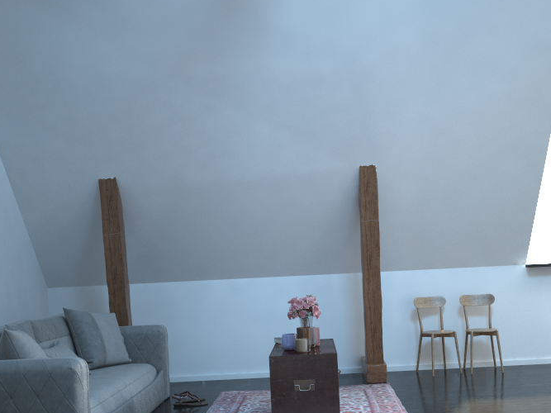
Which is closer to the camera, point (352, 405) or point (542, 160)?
point (352, 405)

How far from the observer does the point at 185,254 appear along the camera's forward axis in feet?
22.4

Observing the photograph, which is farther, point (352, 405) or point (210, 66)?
point (210, 66)

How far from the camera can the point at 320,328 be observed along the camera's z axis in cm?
691

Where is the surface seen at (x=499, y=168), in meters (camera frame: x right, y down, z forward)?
(1.92, -0.32, 6.23)

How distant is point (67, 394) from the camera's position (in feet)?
12.4

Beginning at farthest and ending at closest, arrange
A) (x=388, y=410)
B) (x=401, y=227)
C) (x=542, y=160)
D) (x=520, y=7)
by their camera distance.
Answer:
(x=401, y=227), (x=542, y=160), (x=520, y=7), (x=388, y=410)

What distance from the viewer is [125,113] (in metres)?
5.97

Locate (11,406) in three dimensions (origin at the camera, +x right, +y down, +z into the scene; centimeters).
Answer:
(-135, 103, 379)

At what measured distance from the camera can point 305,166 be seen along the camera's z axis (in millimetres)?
6240

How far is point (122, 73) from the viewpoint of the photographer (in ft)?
18.9

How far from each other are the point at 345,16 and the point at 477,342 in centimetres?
332

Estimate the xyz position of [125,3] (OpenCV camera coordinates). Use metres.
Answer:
(-1.08, -1.46, 5.44)

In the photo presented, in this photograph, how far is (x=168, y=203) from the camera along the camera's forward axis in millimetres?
6484

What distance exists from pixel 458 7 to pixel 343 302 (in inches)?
114

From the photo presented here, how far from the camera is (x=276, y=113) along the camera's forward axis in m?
5.95

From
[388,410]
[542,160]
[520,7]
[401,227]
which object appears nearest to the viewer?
[388,410]

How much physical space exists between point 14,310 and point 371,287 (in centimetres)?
304

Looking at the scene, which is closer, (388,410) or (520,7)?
(388,410)

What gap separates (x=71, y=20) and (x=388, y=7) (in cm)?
232

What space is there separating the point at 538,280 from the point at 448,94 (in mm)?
2202

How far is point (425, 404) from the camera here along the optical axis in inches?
203

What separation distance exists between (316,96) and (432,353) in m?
2.50
